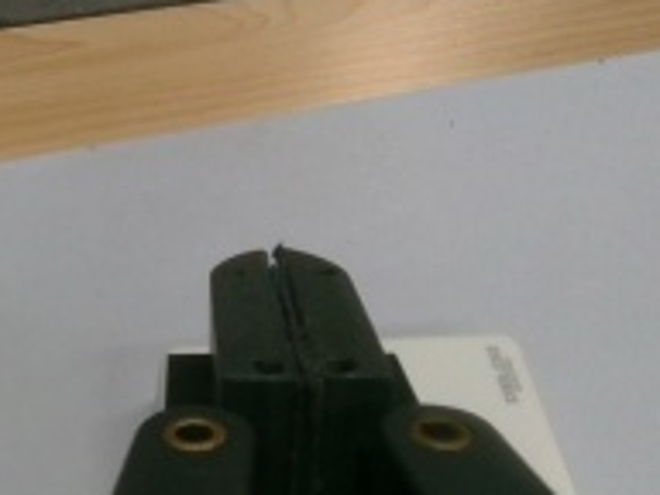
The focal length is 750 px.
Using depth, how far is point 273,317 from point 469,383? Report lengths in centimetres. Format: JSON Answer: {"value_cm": 10.0}
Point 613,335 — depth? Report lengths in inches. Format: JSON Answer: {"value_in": 9.0}
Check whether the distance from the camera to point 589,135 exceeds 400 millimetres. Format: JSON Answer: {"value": false}
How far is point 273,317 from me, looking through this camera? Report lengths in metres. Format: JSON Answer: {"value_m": 0.089}
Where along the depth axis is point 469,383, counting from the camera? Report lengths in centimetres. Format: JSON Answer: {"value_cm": 17.8}
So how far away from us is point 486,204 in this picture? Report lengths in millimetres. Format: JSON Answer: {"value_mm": 253}
